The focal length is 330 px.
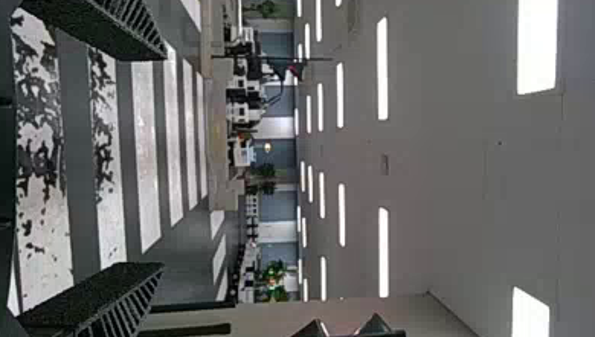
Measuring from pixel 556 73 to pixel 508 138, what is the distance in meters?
0.47

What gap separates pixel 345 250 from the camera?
6.82m

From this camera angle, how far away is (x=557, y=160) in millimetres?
1752

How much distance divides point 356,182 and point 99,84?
4332 millimetres

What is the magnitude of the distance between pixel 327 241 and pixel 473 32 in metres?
7.07

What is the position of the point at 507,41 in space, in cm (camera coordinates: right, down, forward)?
(132.0, -79.8, 206.5)

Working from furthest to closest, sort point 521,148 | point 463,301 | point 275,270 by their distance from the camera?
point 275,270, point 463,301, point 521,148

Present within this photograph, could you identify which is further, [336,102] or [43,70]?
[336,102]

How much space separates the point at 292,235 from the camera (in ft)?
54.77

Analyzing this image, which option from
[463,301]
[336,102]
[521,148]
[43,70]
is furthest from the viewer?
[336,102]

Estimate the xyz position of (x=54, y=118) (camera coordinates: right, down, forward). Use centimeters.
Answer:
(-138.2, -28.6, 183.9)

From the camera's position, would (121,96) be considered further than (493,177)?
Yes

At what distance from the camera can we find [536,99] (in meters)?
1.86

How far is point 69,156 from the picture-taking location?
1.97 m

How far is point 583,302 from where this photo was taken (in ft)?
5.43

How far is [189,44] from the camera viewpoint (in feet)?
17.39

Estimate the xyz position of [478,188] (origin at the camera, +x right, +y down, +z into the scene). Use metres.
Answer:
(1.320, 0.145, 2.425)

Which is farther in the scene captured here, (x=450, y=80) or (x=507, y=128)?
(x=450, y=80)

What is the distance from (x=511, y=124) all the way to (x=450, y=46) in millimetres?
974

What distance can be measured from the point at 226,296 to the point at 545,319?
320.43 inches

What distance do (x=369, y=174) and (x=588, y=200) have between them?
3.42 m

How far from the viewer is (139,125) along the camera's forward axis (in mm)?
3105

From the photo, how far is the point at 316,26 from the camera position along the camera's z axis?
29.574 feet
